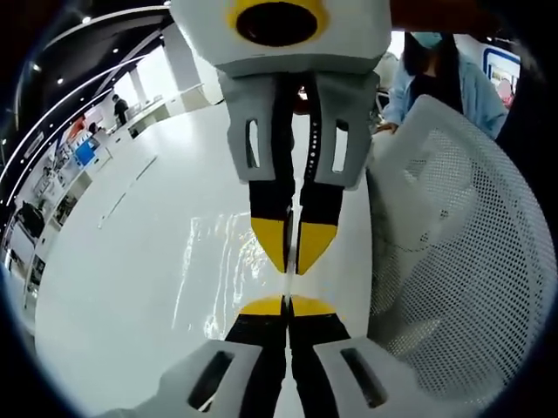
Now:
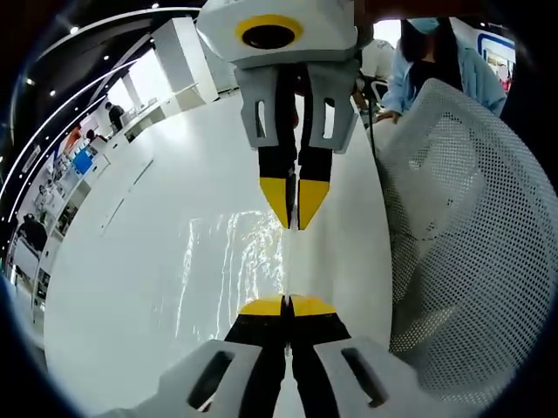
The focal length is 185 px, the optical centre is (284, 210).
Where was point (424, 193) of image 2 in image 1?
[414, 204]
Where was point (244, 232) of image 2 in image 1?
[242, 231]
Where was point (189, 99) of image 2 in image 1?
[194, 99]
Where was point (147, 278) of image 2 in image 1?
[146, 271]
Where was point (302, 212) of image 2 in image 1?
moved
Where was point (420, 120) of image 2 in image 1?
[415, 135]
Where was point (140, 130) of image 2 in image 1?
[144, 126]
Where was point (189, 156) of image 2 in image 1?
[192, 157]
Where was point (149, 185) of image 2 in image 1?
[151, 182]
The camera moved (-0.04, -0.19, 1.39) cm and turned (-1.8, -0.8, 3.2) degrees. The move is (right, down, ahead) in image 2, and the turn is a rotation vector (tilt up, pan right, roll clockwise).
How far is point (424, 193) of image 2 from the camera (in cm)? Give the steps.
Same point in image 1: (414, 204)
Lens distortion: too large to triangulate
Depth by eye ≈ 16.3 cm
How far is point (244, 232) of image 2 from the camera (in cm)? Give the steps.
Same point in image 1: (242, 231)
Lens distortion: small
With the camera's turn undone = (242, 231) rotated by (1.8, 0.8, -3.2) degrees = (246, 227)
Disparity in y = 227 - 232 = -5 px, too small to triangulate
Depth by eye ≈ 21.7 cm
